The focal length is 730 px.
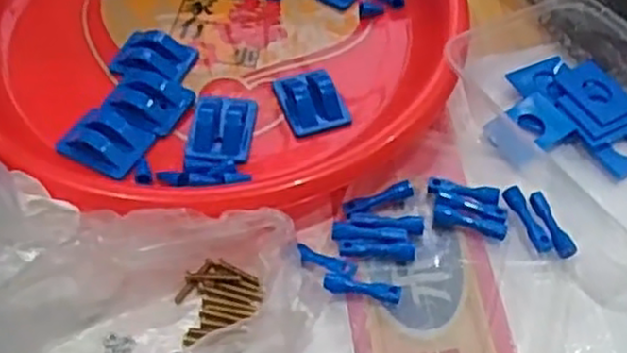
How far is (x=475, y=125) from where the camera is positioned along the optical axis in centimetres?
41.4

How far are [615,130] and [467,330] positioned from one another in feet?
0.499

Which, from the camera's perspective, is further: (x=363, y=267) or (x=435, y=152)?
(x=435, y=152)

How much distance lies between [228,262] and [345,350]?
0.073 m

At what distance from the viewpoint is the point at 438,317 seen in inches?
13.59

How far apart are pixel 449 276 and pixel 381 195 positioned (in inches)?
2.07

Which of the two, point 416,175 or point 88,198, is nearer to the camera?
point 88,198

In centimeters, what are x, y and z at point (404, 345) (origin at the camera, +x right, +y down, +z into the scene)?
(4.2, 7.8, 33.7)

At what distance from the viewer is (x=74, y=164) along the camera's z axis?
38.5cm

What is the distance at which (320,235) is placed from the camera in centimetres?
37.4

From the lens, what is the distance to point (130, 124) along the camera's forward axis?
40.4cm

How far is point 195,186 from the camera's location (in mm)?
382

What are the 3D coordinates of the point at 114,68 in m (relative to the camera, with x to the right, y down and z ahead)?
(-0.118, -0.064, 0.439)

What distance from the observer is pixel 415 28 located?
0.450 m

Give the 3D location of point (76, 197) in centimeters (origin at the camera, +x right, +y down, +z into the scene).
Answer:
(-11.5, 1.0, 35.8)

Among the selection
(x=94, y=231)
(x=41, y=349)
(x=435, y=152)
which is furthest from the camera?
(x=435, y=152)

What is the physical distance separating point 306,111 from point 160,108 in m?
0.081

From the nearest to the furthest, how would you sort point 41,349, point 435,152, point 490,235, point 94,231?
point 94,231, point 41,349, point 490,235, point 435,152

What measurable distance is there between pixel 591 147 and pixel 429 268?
11.8 centimetres

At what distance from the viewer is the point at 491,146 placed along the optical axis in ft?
1.338

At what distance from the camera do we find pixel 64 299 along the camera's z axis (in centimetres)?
33.1

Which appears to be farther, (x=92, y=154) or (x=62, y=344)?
(x=92, y=154)

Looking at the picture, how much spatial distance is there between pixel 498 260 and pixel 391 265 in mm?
54
